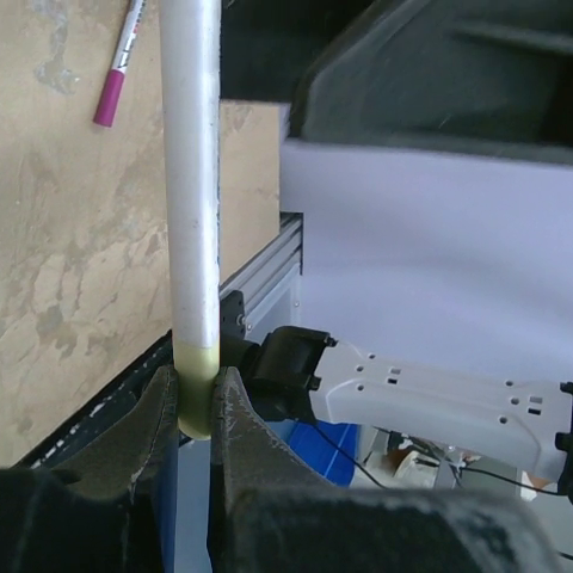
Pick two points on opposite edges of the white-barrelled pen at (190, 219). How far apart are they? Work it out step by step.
Real size ≈ 1.2 cm
Endpoints: (167, 219), (219, 219)
Size in pixels = 219 - 167 = 52 px
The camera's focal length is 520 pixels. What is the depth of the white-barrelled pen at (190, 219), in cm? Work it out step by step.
Distance from the camera = focal length · real size / size in pixels = 520 · 1.2 / 52 = 12.0 cm
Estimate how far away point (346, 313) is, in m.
0.80
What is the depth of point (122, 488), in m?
0.07
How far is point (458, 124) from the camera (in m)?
0.11
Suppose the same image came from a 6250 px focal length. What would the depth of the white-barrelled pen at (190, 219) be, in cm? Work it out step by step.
Distance from the camera = focal length · real size / size in pixels = 6250 · 1.2 / 52 = 144.2 cm
